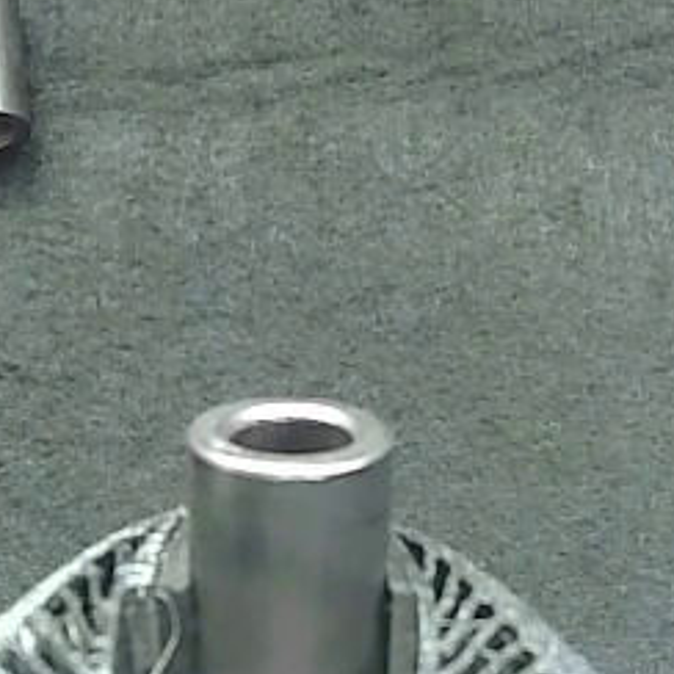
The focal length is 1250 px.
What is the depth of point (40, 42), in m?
0.27
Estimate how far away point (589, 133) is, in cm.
25.1
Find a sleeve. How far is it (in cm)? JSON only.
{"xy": [291, 669], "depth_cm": 11.4}
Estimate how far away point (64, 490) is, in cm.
23.9
